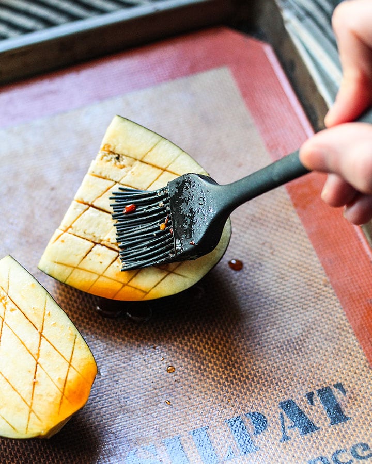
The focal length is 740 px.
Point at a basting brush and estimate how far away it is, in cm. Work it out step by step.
Pixel: (187, 214)
Endpoints: (117, 242), (303, 166)
Apparent size = √((303 − 117)² + (242 − 166)²) = 201 px
Actual size ≈ 10.8 cm
Depth = focal length × actual size ÷ apparent size = 740 × 10.8 ÷ 201 = 39.8 cm
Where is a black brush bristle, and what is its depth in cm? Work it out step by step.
Pixel: (143, 227)
Endpoints: (137, 190), (149, 265)
Apparent size = √((149 − 137)² + (265 − 190)²) = 76 px
Actual size ≈ 4.2 cm
Depth = focal length × actual size ÷ apparent size = 740 × 4.2 ÷ 76 = 40.9 cm
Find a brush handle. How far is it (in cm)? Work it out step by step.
Pixel: (265, 180)
Endpoints: (226, 199), (300, 162)
Apparent size = √((300 − 226)² + (199 − 162)²) = 83 px
Actual size ≈ 4.0 cm
Depth = focal length × actual size ÷ apparent size = 740 × 4.0 ÷ 83 = 35.7 cm
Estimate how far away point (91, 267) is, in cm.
41.9
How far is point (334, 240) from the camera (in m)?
0.46
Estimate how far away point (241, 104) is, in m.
0.51
